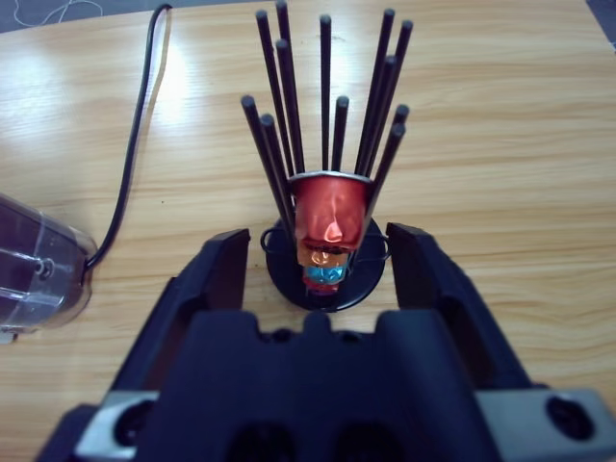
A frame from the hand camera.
> Tell me if the red capsule seen at (330, 207) is beyond 2.1 inches from the camera.
Yes
> Tell me if the capsule stand seen at (326, 278) is beyond 9 inches from the camera.
No
> Tell me if pixel (113, 347) is beyond 20 inches from the camera.
No
> Tell me if pixel (78, 375) is beyond 5 inches from the camera.
Yes
> Tell me if pixel (36, 43) is beyond 6.1 inches from the camera.
Yes
> Tell me if pixel (516, 338) is beyond 24 inches from the camera.
No
